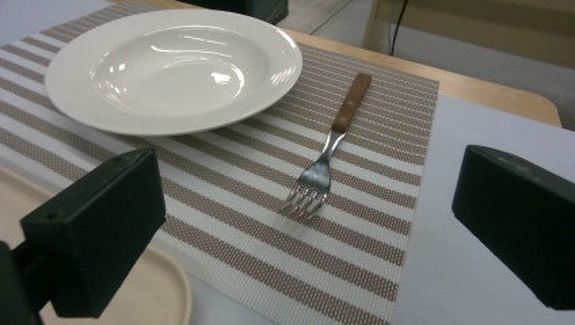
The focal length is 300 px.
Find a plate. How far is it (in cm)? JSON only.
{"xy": [168, 72], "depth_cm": 29.8}
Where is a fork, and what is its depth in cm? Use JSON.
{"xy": [309, 191], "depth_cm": 21.2}
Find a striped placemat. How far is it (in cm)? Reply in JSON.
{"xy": [312, 271], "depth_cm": 17.2}
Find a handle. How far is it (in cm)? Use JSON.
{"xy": [358, 90], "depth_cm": 28.8}
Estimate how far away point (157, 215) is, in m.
0.083
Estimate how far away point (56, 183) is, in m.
0.203
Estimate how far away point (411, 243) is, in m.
0.189
